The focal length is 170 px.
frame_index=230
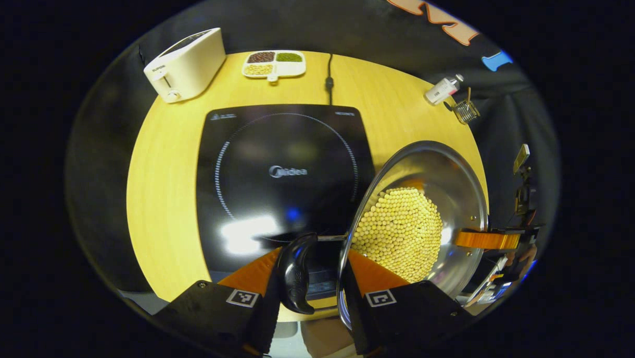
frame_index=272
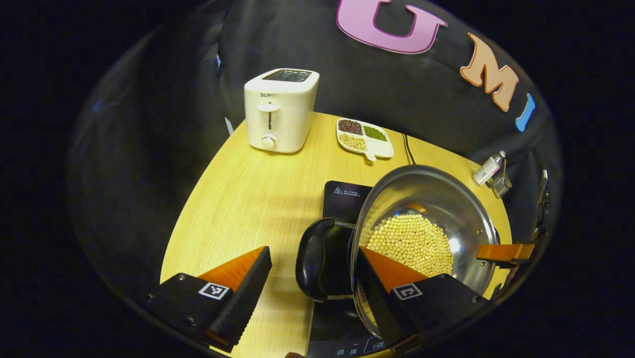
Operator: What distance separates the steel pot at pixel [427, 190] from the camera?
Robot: That's 0.204 metres.
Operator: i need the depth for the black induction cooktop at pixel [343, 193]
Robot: Approximately 0.239 metres.
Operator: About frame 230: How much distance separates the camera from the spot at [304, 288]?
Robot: That's 0.096 metres.
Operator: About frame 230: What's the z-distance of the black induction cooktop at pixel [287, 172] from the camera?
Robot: Close to 0.221 metres.
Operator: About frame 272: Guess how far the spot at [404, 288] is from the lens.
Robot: Maybe 0.063 metres.
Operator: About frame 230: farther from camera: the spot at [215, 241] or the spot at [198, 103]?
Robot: The spot at [198, 103] is the farther one.
